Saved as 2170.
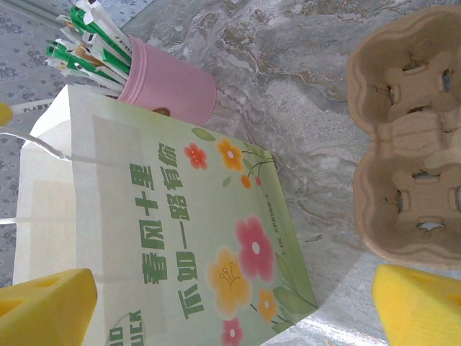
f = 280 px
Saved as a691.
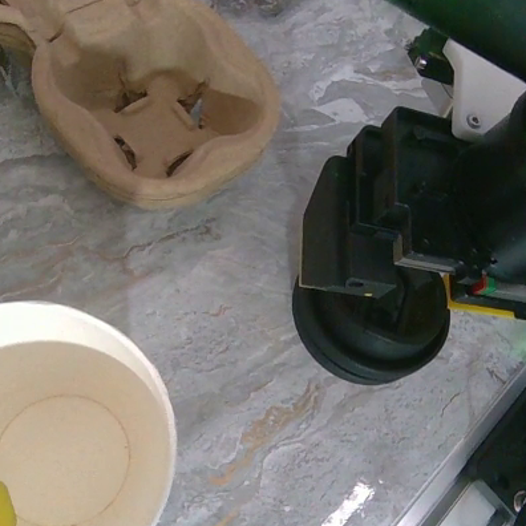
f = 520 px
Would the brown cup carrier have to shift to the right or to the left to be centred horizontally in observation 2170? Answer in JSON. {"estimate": "left"}
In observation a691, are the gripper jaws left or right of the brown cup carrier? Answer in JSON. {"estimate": "right"}
